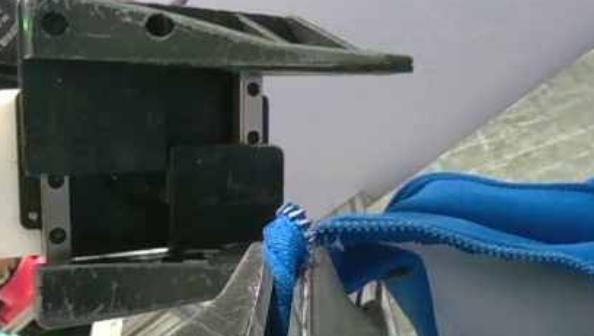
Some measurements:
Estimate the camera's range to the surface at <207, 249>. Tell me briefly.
Approximately 238 millimetres.
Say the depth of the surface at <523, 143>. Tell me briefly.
Its depth is about 717 millimetres.
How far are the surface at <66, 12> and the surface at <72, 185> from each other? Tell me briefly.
Somewhere around 62 millimetres.
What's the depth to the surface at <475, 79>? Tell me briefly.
That's 774 millimetres.
